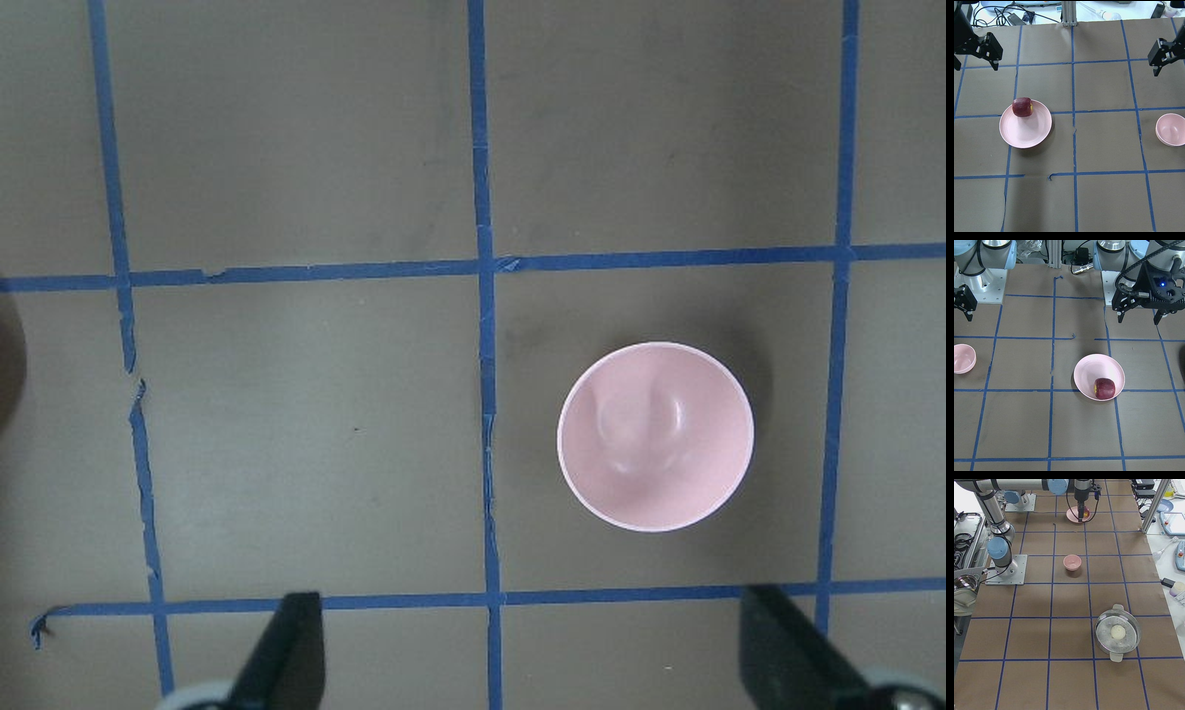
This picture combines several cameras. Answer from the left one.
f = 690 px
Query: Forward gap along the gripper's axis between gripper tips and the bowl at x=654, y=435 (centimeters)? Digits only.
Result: 30.9
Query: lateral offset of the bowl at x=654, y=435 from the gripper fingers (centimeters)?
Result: right: 10.7
